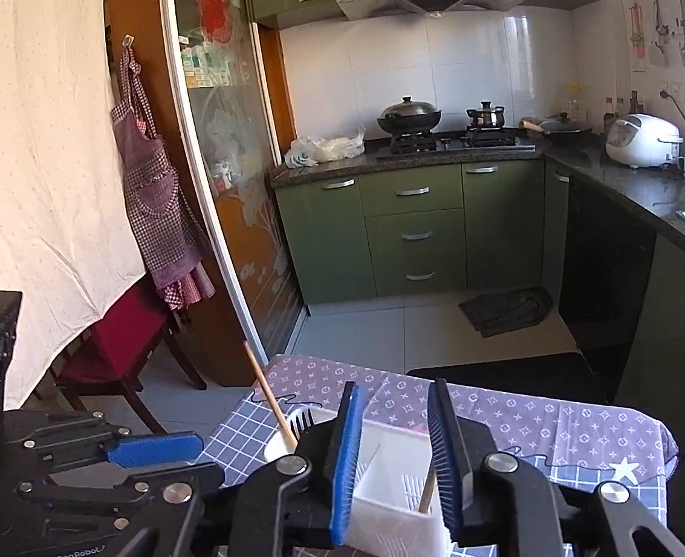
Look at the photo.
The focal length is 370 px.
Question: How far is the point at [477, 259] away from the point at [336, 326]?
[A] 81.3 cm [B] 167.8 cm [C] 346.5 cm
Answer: [A] 81.3 cm

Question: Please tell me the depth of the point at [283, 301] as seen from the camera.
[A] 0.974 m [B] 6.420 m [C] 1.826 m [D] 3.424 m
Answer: [C] 1.826 m

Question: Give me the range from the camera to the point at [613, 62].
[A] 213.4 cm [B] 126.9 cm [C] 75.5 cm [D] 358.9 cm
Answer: [B] 126.9 cm

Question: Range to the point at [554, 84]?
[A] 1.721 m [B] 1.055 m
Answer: [A] 1.721 m

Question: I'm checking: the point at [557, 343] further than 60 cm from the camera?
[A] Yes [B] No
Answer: [A] Yes

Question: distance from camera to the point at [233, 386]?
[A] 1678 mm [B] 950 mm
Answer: [A] 1678 mm

